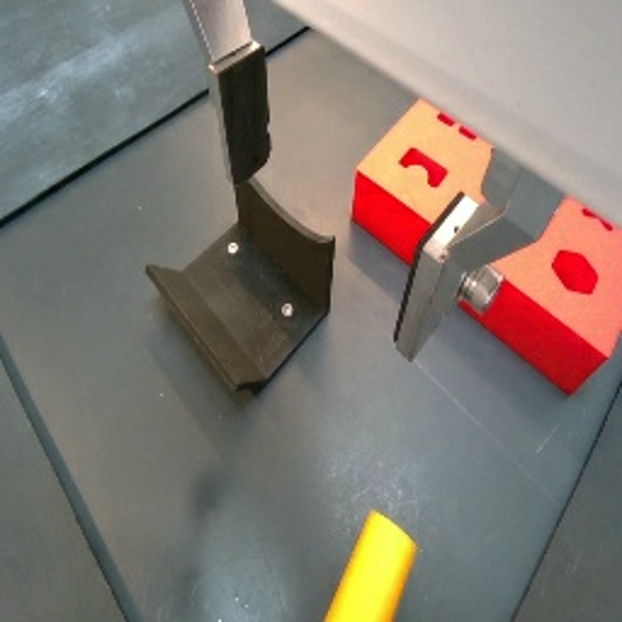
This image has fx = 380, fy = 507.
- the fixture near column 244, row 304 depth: 340 millimetres
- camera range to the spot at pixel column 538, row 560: 259 millimetres
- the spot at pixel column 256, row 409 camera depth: 306 millimetres
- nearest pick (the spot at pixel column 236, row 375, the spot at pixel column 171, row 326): the spot at pixel column 236, row 375
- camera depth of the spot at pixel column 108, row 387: 313 millimetres
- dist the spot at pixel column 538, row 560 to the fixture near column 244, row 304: 266 millimetres
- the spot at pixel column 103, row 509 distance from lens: 272 millimetres
